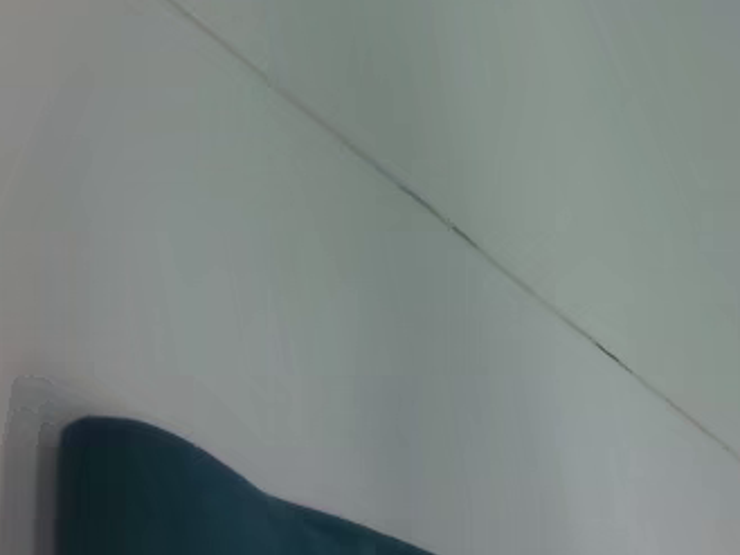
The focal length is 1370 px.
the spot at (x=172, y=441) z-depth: 29.4 cm
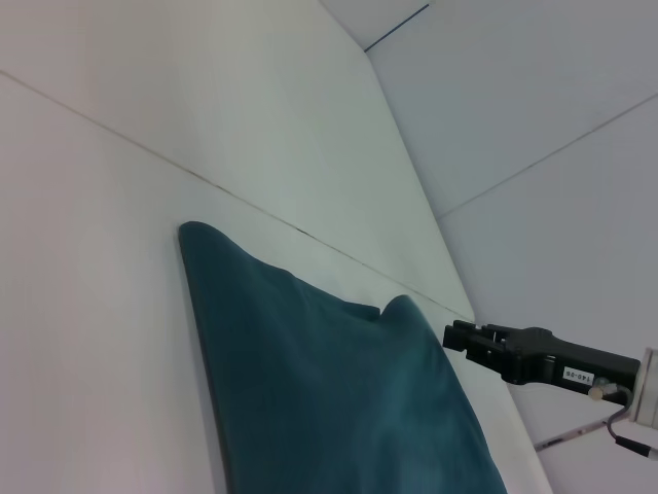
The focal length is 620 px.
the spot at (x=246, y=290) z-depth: 39.1 cm
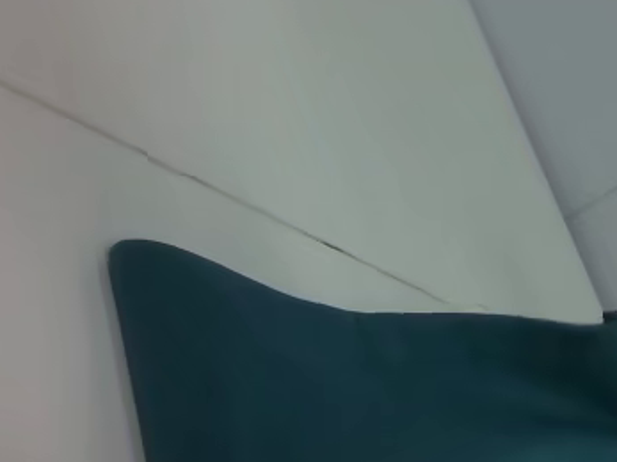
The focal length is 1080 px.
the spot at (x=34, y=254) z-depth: 37.5 cm
